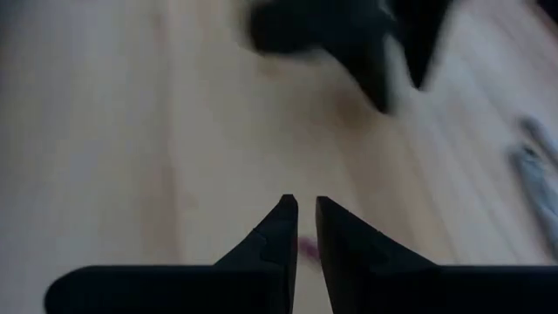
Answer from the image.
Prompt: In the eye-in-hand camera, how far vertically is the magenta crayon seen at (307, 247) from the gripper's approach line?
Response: Nudge it 2.0 in down.

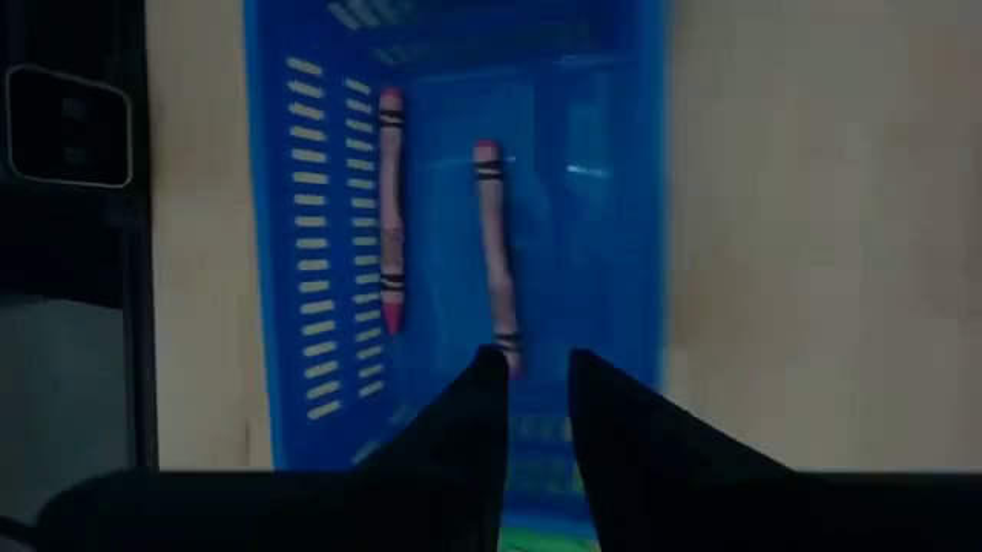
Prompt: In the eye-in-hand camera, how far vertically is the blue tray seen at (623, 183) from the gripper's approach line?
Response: Nudge it 1.0 in up.

